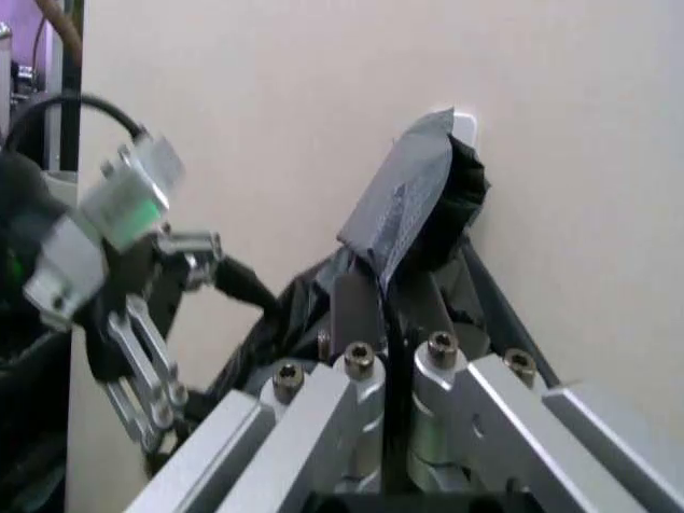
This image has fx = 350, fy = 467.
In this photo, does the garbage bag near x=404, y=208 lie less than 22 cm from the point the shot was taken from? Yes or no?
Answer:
Yes
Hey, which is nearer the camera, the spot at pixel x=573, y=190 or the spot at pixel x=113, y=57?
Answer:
spot at pixel x=573, y=190
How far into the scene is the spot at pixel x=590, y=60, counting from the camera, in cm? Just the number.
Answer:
31.2
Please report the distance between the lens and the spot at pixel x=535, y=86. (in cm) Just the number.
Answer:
33.0
